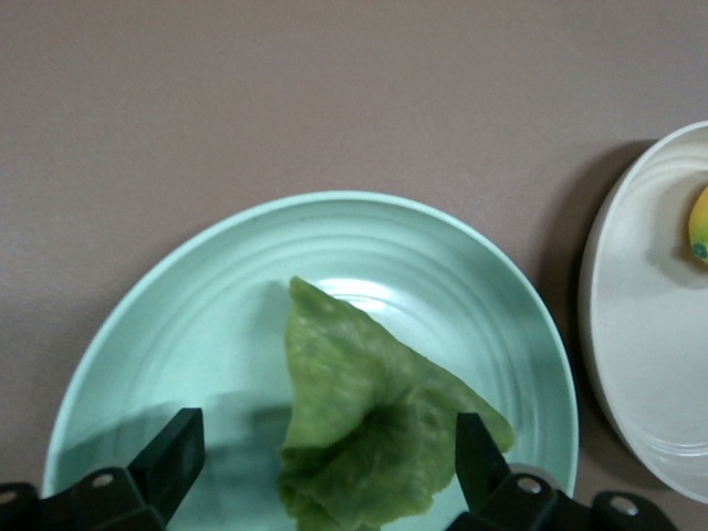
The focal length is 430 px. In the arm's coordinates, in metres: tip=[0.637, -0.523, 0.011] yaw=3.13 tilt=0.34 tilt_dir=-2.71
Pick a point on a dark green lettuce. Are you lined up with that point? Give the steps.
Dark green lettuce: at (365, 444)
Spot straight below the gripper: (330, 432)
Gap right in the picture ≈ 0.010 m
Gap up in the picture ≈ -0.003 m
Picture right, in the arm's axes = (cos(yaw), sin(yaw)) = (cos(3.13), sin(3.13)) = (-1.000, 0.012)
Picture up, in the arm's axes = (-sin(yaw), cos(yaw)) = (-0.012, -1.000)
Move = gap right * picture right + gap up * picture up = 0.010 * (-1.000, 0.012) + (-0.003) * (-0.012, -1.000) = (-0.010, 0.003) m
Target = tip + move = (0.637, -0.523) + (-0.010, 0.003) = (0.627, -0.520) m
Length of the move = sqrt((-0.010)^2 + 0.003^2) = 0.010 m
Lined up (within 0.02 m)? 0.010 < 0.02, so yes
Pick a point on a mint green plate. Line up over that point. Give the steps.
Mint green plate: at (199, 321)
Spot straight below the gripper: (330, 432)
Gap right in the picture ≈ -0.048 m
Gap up in the picture ≈ 0.043 m
Picture right, in the arm's axes = (cos(yaw), sin(yaw)) = (cos(3.13), sin(3.13)) = (-1.000, 0.012)
Picture up, in the arm's axes = (-sin(yaw), cos(yaw)) = (-0.012, -1.000)
Move = gap right * picture right + gap up * picture up = -0.048 * (-1.000, 0.012) + 0.043 * (-0.012, -1.000) = (0.047, -0.044) m
Target = tip + move = (0.637, -0.523) + (0.047, -0.044) = (0.684, -0.567) m
Length of the move = sqrt(0.047^2 + (-0.044)^2) = 0.064 m
Lined up to begin with (within 0.02 m)? 0.064 >= 0.02, so no
